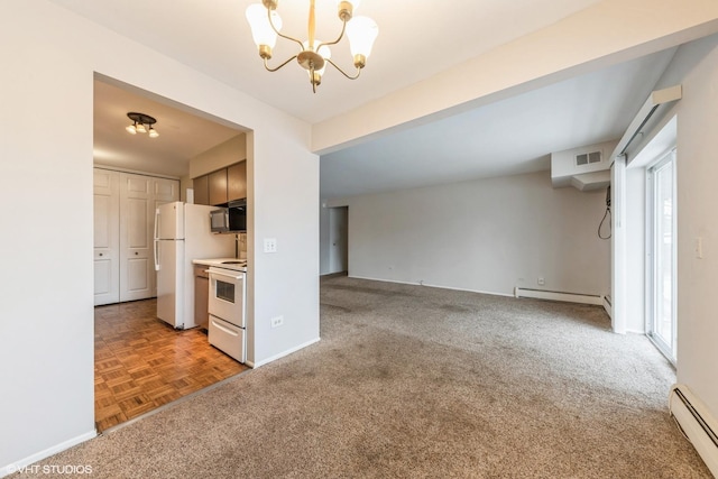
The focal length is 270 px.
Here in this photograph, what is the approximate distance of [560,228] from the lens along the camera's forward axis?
15.8 feet

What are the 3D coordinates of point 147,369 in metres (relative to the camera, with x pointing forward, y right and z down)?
(2.37, -1.85, 1.14)

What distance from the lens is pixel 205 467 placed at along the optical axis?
4.45ft

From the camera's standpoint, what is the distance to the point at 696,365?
1548 millimetres

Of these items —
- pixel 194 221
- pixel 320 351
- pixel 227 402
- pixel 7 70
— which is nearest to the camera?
pixel 7 70

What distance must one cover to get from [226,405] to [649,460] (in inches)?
95.8

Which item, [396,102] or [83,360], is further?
[396,102]

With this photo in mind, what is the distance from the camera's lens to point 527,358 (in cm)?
258

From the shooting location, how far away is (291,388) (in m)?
2.05

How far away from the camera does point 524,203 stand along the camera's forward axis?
5148 mm

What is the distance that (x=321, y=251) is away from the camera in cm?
845

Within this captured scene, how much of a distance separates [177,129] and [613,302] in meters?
5.52

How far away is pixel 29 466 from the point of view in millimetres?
1351

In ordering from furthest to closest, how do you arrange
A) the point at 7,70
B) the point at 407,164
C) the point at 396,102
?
the point at 407,164, the point at 396,102, the point at 7,70

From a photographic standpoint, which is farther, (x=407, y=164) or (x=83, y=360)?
(x=407, y=164)

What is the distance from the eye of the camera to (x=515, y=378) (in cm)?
221

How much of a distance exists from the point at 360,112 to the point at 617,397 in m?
2.99

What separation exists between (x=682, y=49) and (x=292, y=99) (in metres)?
2.69

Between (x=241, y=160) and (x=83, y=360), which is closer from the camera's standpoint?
(x=83, y=360)

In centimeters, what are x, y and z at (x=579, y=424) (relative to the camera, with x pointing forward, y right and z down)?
(166, 135, 113)

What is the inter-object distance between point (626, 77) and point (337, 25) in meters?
2.27

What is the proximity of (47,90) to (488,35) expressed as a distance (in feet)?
8.07

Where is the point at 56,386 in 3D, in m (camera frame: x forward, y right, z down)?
(1.44, -1.61, 0.78)
